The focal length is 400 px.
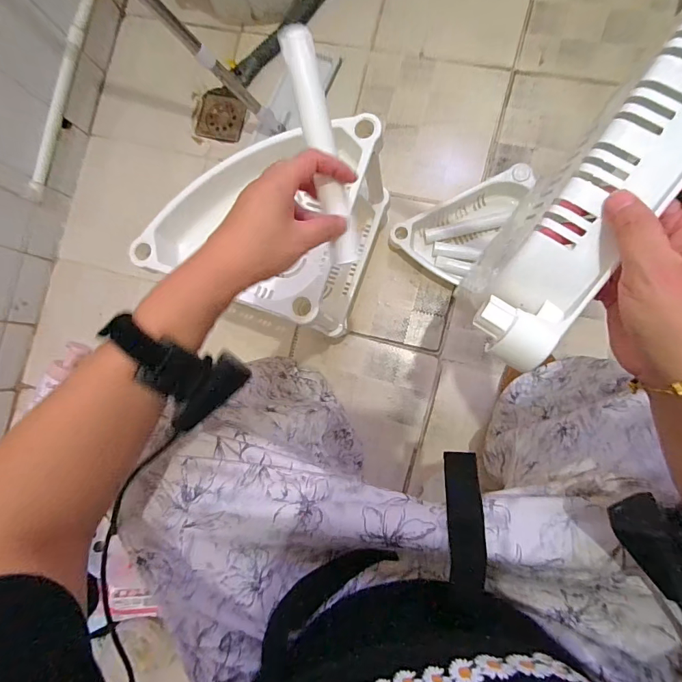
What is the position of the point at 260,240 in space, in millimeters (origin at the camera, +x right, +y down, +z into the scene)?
(-60, -75, 301)

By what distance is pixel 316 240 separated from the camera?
332 millimetres

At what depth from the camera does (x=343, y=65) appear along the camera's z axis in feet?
2.906

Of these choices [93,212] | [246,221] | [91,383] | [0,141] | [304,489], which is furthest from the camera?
[93,212]

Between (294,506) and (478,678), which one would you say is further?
(294,506)

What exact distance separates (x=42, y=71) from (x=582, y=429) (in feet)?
3.851

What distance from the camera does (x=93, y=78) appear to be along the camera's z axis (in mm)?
944

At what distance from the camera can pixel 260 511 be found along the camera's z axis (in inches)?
14.26

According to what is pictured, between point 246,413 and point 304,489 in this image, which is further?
point 246,413

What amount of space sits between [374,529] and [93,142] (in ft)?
3.599

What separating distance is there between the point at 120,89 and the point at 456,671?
48.95 inches

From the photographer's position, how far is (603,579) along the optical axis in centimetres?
33.3

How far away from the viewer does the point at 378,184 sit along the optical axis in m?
0.682

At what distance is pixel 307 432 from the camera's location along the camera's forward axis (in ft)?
1.836

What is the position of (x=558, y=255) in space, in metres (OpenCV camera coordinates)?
(0.146, -0.057, 0.271)

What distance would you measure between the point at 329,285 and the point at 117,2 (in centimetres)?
86.4

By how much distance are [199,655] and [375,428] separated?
502mm

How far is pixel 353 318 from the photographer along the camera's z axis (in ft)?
2.777

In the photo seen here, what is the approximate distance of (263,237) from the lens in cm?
30.2

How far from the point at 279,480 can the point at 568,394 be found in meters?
0.438

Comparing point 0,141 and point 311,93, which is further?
point 0,141

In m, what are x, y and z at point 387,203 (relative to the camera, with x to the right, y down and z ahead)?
(0.084, -0.250, 0.738)

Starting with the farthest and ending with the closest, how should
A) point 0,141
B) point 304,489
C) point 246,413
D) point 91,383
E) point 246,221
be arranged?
1. point 0,141
2. point 246,413
3. point 304,489
4. point 246,221
5. point 91,383
